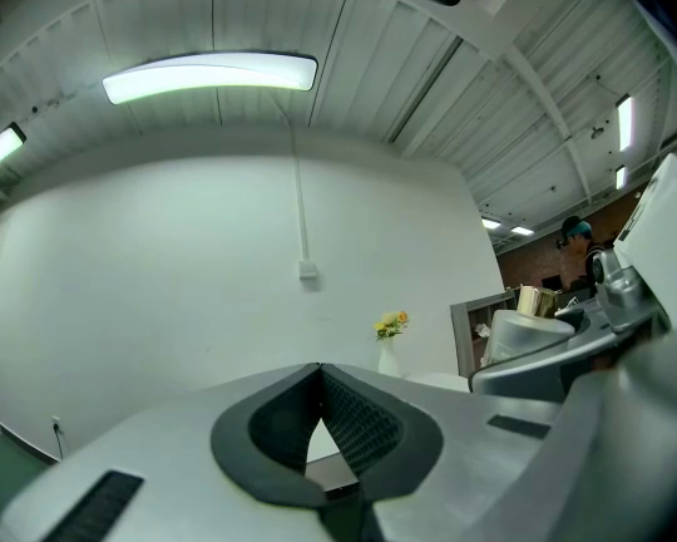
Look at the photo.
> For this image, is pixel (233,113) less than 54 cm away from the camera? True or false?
false
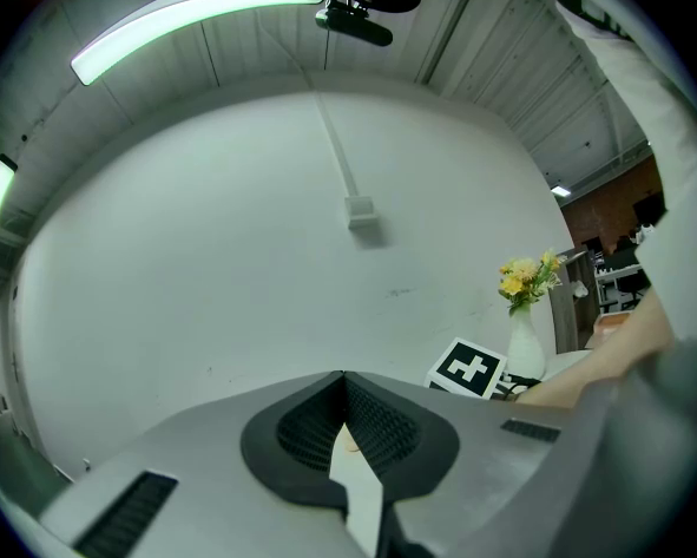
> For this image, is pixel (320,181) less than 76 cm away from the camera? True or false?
true
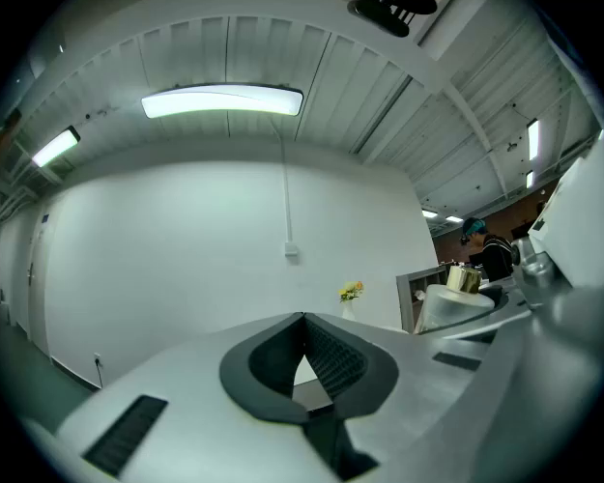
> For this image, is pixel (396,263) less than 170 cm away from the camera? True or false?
true
